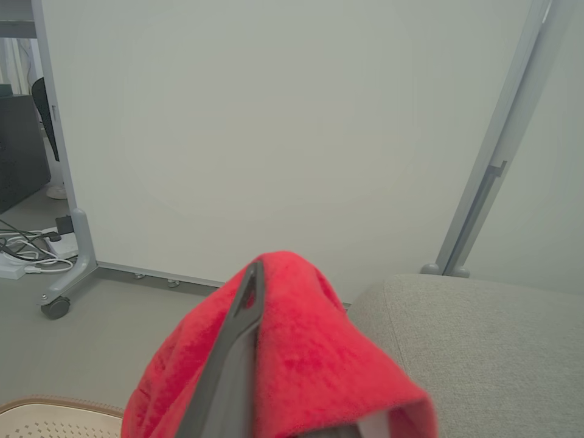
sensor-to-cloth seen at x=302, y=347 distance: 0.060 metres
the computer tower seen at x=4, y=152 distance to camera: 1.235 metres
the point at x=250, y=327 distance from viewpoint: 0.069 metres
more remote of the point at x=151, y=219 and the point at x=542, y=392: the point at x=151, y=219
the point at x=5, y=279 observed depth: 0.822 metres
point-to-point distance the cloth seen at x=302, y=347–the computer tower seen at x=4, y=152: 1.777 metres
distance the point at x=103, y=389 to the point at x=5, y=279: 0.579 metres
